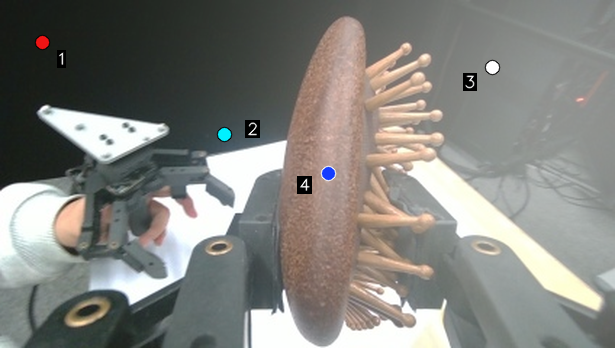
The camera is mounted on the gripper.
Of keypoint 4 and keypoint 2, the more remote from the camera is keypoint 2.
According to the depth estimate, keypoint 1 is 698 millimeters from the camera.
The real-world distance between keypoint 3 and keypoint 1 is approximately 1567 millimeters.
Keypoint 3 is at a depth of 1374 millimeters.
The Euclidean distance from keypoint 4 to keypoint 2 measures 1106 millimeters.
